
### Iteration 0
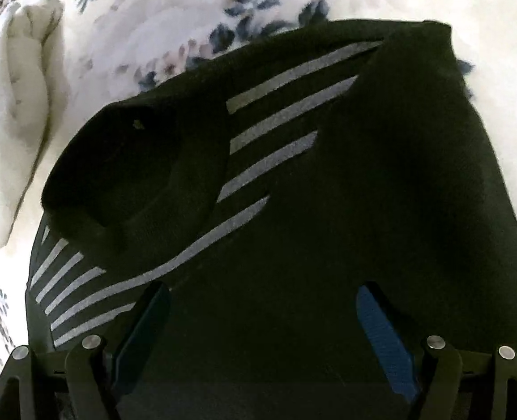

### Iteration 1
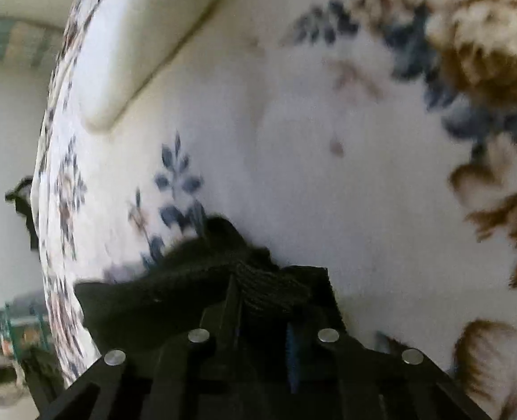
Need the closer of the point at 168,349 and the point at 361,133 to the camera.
The point at 168,349

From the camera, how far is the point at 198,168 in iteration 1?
17.4 cm

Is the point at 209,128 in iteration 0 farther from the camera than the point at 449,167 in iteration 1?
Yes

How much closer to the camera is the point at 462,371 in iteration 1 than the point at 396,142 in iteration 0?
4.2 cm

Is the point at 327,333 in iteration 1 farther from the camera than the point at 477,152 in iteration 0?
No

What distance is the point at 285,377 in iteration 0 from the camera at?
14.7 cm

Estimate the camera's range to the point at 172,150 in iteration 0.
15.6 cm

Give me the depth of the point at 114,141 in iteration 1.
26.3 cm

